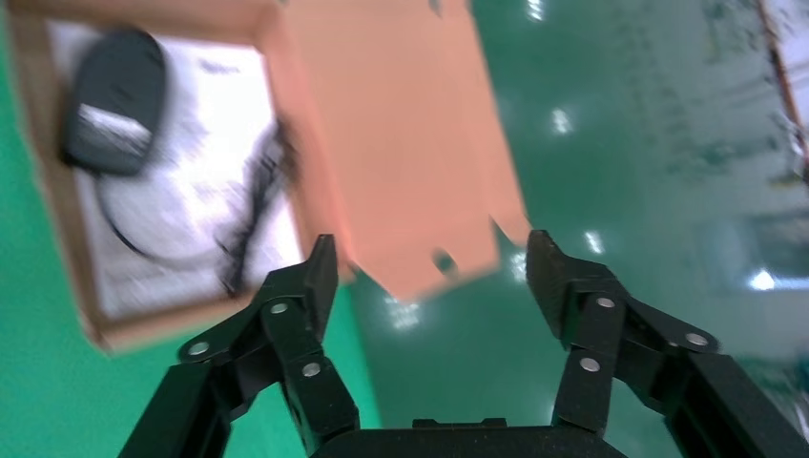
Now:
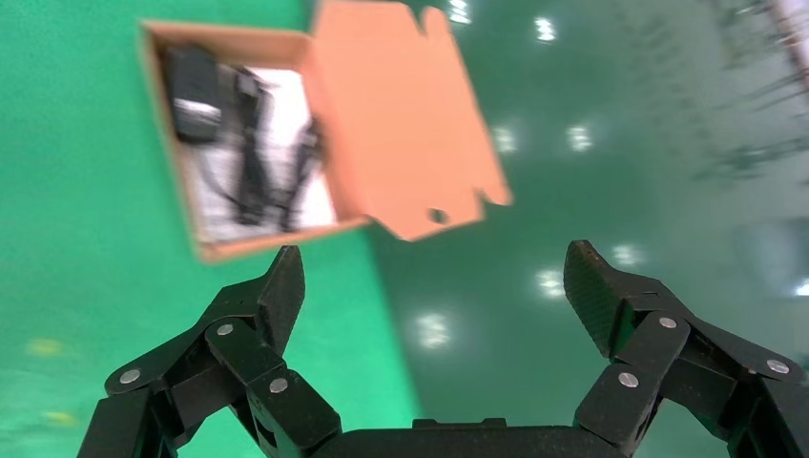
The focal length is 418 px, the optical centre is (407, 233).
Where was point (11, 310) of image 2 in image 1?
out of view
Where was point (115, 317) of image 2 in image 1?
out of view
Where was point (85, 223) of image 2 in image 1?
out of view
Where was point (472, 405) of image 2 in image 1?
out of view
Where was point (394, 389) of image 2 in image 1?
out of view
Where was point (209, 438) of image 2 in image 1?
out of view
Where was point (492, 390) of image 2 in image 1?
out of view
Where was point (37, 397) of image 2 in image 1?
out of view
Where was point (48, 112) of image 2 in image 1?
out of view
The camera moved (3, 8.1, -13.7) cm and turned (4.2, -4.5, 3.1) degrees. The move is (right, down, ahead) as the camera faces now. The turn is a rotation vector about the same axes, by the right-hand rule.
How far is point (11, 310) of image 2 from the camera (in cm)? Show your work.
Same point in image 1: out of view, so can't triangulate
Depth by eye ≈ 32.7 cm
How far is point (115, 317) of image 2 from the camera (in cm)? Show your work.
Same point in image 1: out of view, so can't triangulate
Depth by eye ≈ 36.4 cm
